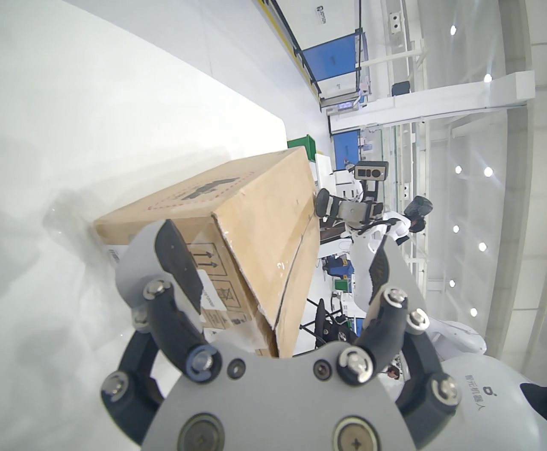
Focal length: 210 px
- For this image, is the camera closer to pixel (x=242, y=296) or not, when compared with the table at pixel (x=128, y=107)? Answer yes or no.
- Yes.
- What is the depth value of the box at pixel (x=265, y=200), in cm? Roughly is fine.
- Roughly 21 centimeters from the viewpoint.
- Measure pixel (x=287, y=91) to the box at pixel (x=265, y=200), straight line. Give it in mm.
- Estimated: 3349 millimeters.
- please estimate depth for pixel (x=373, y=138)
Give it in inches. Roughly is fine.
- 246 inches, roughly.
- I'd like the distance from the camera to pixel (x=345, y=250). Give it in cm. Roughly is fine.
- Depth: 213 centimeters.
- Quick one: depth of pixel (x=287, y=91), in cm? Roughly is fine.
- 294 centimeters.
